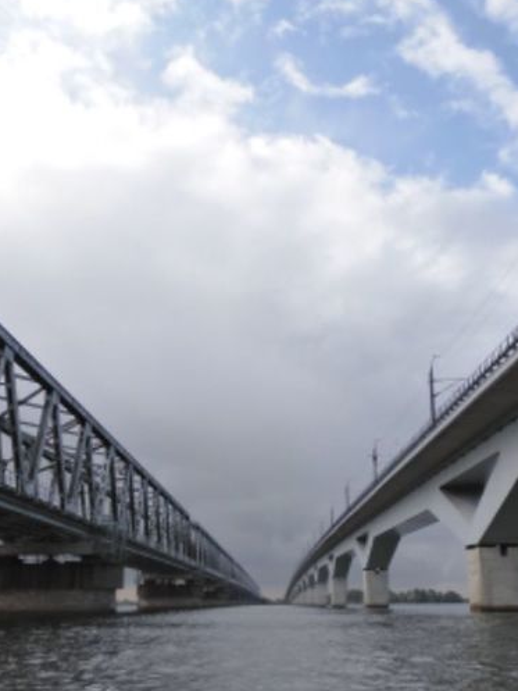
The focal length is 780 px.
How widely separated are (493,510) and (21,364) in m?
36.2

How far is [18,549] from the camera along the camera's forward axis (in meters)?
73.5

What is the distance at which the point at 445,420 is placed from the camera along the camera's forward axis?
53680 millimetres

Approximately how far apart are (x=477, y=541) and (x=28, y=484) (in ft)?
108

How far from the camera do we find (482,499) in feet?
182

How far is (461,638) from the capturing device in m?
30.6

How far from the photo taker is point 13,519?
5827 centimetres

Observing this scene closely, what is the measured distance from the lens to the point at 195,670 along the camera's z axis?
748 inches

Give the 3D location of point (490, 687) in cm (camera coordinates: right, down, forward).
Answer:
(458, 676, 1475)

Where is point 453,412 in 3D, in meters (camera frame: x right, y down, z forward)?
(12.77, 4.58, 51.54)

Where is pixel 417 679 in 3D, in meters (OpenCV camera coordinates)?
(3.51, 7.39, 16.51)

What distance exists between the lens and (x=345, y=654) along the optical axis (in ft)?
80.0

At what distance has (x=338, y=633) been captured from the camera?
129ft

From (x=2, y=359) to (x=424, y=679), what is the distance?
43.0 metres

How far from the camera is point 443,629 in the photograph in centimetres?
4027
